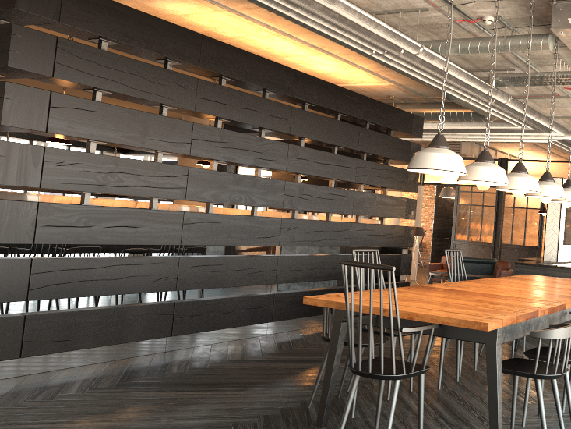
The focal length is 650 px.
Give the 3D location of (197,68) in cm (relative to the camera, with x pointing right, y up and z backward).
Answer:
(-73, 128, -610)

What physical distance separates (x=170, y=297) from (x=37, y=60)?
2.16 metres

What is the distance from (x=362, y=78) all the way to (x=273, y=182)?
8.30 ft

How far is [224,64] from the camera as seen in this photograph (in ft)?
20.5

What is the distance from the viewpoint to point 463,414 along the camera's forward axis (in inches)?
167

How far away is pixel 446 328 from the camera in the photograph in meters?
3.46

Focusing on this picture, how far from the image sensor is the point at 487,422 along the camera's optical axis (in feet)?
13.3

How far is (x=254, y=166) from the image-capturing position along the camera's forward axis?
6.68 metres

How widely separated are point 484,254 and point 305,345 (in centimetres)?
870

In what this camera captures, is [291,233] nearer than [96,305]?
No

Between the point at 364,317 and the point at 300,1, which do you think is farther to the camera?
the point at 300,1

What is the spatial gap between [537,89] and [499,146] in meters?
6.06

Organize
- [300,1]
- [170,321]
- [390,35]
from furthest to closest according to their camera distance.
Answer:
[170,321] > [390,35] > [300,1]

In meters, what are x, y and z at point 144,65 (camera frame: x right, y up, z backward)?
(-1.06, 1.18, -5.65)

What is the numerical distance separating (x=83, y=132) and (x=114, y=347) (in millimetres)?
1687

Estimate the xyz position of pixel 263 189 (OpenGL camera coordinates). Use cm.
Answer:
(-19, 25, -673)

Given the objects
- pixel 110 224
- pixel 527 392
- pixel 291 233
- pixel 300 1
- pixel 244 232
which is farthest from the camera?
pixel 291 233

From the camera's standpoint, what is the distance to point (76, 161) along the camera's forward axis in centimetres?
530

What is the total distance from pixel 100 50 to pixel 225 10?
1.49m

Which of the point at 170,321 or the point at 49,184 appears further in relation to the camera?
the point at 170,321

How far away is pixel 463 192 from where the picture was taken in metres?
14.6

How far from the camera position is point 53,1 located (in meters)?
5.08

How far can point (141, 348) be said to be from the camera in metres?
5.90
